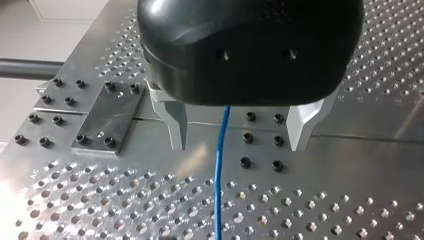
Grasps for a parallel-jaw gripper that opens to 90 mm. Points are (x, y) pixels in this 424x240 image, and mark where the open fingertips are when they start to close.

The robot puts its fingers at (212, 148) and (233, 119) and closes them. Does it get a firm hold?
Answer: No

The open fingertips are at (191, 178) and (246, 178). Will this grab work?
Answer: Yes

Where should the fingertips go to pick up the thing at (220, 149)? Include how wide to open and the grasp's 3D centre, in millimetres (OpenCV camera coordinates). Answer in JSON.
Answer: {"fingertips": [[205, 159], [234, 161]], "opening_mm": 28, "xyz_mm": [4, 30, 294]}

